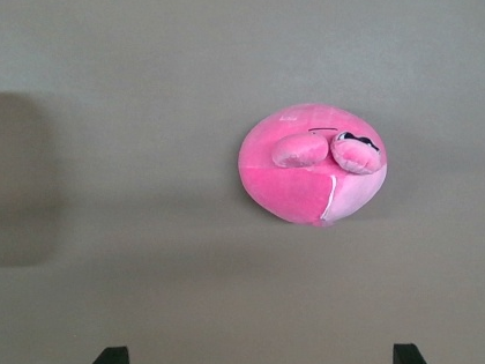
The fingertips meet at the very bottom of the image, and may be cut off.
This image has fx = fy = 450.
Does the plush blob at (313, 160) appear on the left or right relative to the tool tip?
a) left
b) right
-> b
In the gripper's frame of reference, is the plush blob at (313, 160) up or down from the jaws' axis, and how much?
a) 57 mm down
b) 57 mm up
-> b
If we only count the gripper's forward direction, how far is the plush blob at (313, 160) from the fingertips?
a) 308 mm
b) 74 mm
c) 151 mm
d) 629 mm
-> a
